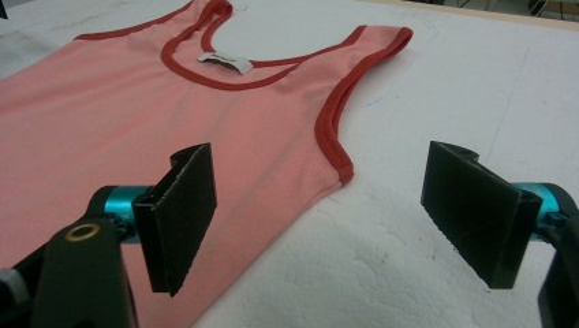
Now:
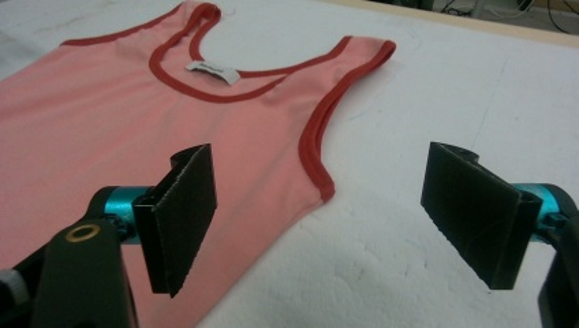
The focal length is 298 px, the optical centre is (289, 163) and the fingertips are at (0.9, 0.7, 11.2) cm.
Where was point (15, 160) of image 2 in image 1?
[26, 146]
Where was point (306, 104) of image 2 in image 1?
[321, 90]
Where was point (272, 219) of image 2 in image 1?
[288, 200]
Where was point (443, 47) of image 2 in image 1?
[460, 36]
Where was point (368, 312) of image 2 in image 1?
[393, 297]
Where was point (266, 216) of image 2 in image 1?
[282, 198]
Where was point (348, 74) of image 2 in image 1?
[364, 59]
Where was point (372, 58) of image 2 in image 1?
[388, 44]
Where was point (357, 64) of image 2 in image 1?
[373, 50]
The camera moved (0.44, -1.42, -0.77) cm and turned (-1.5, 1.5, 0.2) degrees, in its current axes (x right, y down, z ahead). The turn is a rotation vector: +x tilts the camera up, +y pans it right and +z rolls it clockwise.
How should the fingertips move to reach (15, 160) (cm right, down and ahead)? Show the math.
In image 1: (26, 146)
Lens distortion: small
Corrected for the turn = (26, 146) rotated by (1.5, -1.5, -0.2) degrees = (11, 139)
Disparity in y = 139 − 160 = -21 px
Pixels from centre = 139 − 163 = -24 px
Depth = (focal length × move down − pixels from centre × move ahead) ÷ disparity = (298 × (-1.42) − (-24) × (-0.77)) ÷ (-21) = (-423.16 − 18.48) ÷ (-21) = -441.64 ÷ (-21) = 21.0 cm
Right of the camera ≈ -19.5 cm
Down from the camera ≈ -0.2 cm
Offset = (right, down, depth) − fingertips = (-19.5, -0.2, 21.0) − (0.9, 0.7, 11.2) = (-20.4, -0.9, 9.8) cm
Is that point where the fingertips would close? no
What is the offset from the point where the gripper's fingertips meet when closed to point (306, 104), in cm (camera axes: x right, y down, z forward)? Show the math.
In image 1: (321, 90)
Lens distortion: small
Corrected for the turn = (321, 90) rotated by (1.5, -1.5, -0.2) degrees = (313, 82)
Disparity in y = 82 − 104 = -22 px
Pixels from centre = 82 − 163 = -81 px
Depth = (focal length × move down − pixels from centre × move ahead) ÷ disparity = (298 × (-1.42) − (-81) × (-0.77)) ÷ (-22) = (-423.16 − 62.37) ÷ (-22) = -485.53 ÷ (-22) = 22.1 cm
Right of the camera = (x − centre x) × depth ÷ focal length = (306 − 289) × 22.1 ÷ 298 = 1.3 cm
Down from the camera = (y − centre y) × depth ÷ focal length = (104 − 163) × 22.1 ÷ 298 = -4.4 cm
Offset = (right, down, depth) − fingertips = (1.3, -4.4, 22.1) − (0.9, 0.7, 11.2) = (0.4, -5.1, 10.9) cm
Is that point where the fingertips would close? no
